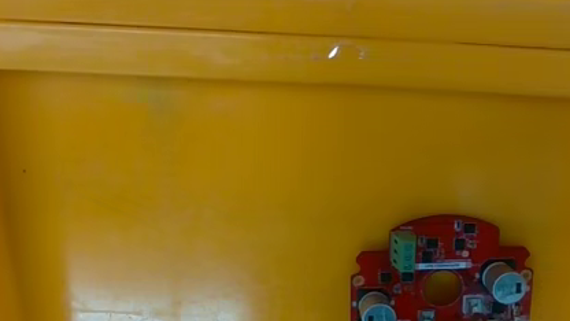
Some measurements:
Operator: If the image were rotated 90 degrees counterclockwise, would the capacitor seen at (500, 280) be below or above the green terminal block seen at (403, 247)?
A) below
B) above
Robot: B)
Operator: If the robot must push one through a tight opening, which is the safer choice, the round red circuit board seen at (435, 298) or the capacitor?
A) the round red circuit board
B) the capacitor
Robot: B)
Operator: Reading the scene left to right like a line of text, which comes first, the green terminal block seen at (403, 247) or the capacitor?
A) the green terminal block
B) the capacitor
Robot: A)
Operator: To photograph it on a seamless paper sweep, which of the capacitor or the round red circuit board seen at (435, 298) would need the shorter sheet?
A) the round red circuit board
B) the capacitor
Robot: B)
